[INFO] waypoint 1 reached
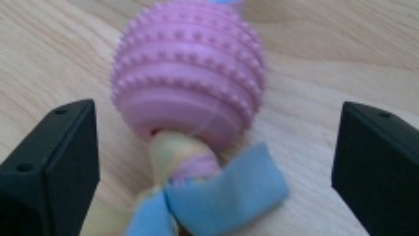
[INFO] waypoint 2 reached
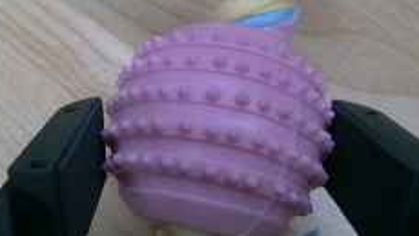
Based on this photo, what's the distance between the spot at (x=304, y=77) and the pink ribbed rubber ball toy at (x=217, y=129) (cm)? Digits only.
2.3
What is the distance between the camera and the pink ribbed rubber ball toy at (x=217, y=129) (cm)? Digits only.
6.8
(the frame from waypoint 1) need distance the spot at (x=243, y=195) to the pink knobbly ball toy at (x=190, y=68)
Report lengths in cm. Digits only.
4.9
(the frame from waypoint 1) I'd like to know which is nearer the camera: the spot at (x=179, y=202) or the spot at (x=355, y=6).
spot at (x=179, y=202)
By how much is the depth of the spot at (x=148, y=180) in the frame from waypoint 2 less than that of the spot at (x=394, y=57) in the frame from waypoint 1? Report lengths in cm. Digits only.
11.6
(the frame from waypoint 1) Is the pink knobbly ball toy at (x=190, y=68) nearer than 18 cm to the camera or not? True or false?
true
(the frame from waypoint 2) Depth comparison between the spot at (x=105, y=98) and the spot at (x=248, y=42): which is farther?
spot at (x=105, y=98)
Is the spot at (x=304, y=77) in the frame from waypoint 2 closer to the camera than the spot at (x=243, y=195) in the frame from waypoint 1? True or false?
true
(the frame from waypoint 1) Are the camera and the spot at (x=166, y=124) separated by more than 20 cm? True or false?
false
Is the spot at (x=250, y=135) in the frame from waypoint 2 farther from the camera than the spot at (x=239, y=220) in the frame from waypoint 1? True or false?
false
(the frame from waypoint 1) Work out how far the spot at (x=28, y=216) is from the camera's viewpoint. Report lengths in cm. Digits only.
6.8
